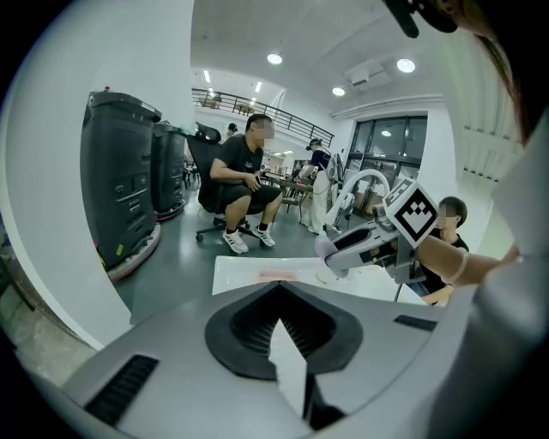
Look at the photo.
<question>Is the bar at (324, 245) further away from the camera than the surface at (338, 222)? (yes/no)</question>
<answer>No</answer>
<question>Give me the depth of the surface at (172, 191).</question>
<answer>124.2 centimetres</answer>
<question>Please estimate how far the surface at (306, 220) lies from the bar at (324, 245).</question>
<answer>210.7 centimetres</answer>
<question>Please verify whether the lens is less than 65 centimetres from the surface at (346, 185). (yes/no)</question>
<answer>Yes</answer>
